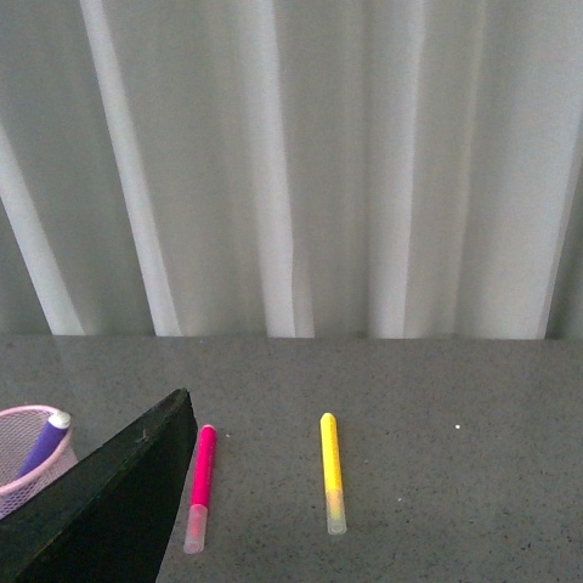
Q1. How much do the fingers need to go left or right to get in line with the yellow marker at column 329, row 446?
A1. Left: 2.4 centimetres

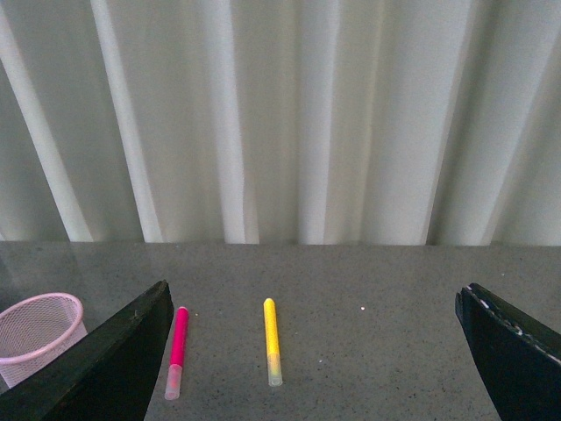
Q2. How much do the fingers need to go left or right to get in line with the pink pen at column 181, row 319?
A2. Left: 14.3 centimetres

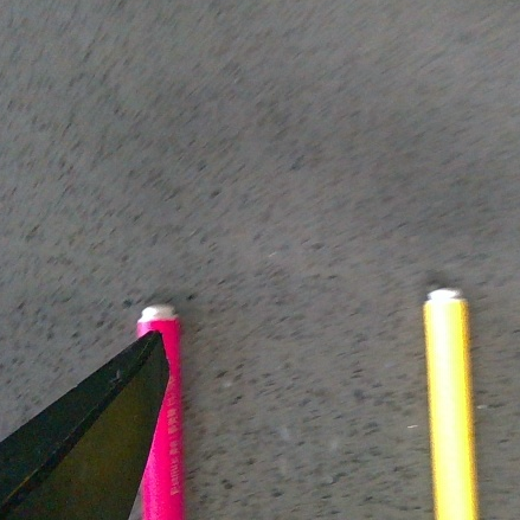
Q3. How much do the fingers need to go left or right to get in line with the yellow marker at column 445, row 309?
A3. Right: 4.7 centimetres

